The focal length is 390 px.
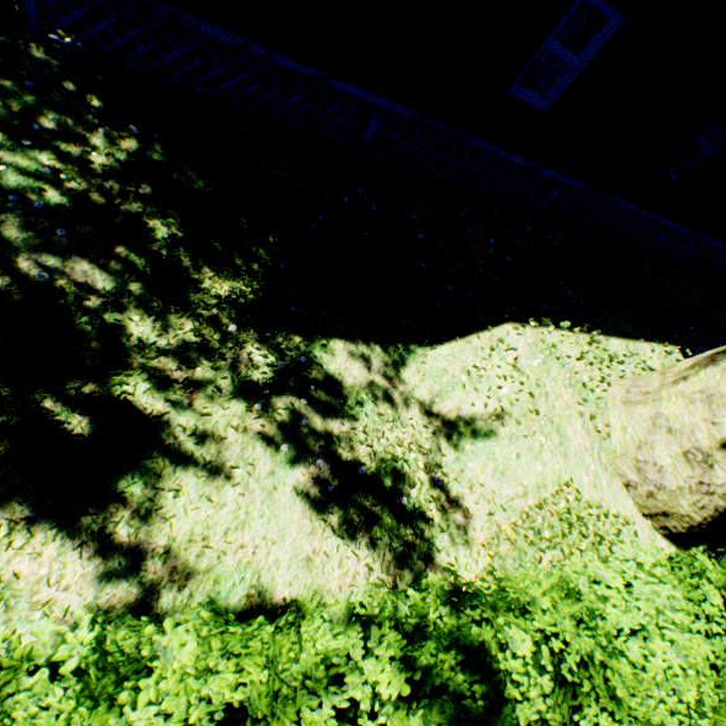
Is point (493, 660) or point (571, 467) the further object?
point (571, 467)

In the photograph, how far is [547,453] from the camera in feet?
17.6

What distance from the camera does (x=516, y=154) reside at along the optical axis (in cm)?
822

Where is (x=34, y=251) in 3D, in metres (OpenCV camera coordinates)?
(-3.35, -1.14, 3.93)

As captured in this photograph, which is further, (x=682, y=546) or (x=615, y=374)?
(x=615, y=374)

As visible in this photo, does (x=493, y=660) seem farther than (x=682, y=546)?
No

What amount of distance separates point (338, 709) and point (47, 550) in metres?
2.58

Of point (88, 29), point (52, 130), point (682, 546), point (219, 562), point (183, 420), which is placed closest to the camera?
point (219, 562)

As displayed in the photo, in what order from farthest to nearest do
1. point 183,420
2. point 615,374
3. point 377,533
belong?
point 615,374 → point 377,533 → point 183,420

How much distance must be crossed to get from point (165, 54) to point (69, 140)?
9.13ft

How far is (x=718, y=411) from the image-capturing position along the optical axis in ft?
17.4

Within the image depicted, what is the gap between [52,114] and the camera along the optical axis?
4.75 metres

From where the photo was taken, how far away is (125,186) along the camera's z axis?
4.77 meters

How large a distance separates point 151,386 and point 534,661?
12.7 ft

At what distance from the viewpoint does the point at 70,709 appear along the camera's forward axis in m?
1.50

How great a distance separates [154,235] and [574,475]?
20.4ft

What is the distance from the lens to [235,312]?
15.4 feet

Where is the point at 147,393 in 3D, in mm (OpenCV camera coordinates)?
(-2109, 299, 3805)

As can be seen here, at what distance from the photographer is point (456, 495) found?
492cm

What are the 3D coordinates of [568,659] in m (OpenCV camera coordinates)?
(1.28, 1.85, 2.50)

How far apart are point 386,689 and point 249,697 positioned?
68 cm

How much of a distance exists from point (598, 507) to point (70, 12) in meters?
10.3

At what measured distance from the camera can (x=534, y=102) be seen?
7.25 m
